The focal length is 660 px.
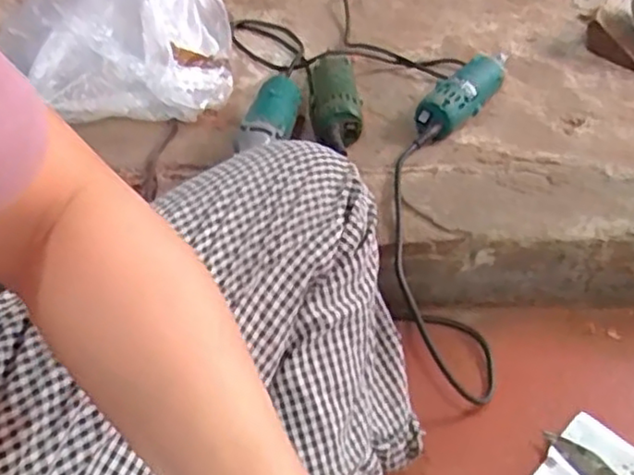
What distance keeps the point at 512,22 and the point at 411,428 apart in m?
0.736

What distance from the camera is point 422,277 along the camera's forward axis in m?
0.658

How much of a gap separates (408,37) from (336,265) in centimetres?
59.0

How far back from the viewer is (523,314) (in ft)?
2.245

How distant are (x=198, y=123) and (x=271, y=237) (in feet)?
1.185

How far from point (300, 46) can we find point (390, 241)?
1.393ft

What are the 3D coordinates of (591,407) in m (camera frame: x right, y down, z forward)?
(0.253, 0.156, 0.611)

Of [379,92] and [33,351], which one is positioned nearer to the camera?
[33,351]

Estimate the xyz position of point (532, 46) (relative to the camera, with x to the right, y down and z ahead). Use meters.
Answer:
(0.327, -0.289, 1.007)

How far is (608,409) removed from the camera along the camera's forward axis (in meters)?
0.609

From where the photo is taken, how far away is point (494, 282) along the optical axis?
66.6 centimetres

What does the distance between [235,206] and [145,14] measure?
352 millimetres

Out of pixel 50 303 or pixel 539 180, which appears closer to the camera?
pixel 50 303

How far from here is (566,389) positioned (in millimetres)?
624

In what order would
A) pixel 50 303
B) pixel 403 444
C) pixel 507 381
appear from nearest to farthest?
pixel 50 303 < pixel 403 444 < pixel 507 381

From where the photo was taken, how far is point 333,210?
0.502 metres

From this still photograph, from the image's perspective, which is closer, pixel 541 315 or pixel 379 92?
pixel 541 315

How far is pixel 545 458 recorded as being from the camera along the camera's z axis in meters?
0.576

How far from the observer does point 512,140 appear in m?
0.799

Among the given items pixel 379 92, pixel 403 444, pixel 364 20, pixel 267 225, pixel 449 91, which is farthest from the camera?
pixel 364 20

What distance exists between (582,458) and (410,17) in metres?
0.750

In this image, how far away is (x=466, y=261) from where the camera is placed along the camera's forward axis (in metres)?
0.647

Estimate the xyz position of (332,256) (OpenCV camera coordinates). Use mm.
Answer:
(11, 14, 492)
